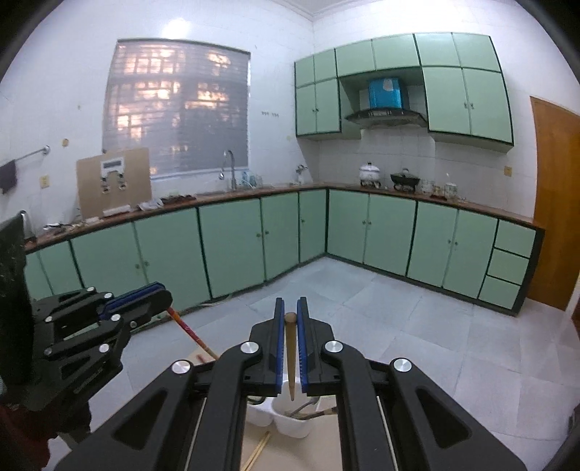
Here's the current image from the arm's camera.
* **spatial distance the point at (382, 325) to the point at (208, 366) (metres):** 1.49
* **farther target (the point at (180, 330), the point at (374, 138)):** point at (374, 138)
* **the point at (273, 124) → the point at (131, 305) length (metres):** 2.50
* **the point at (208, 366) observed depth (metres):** 0.07
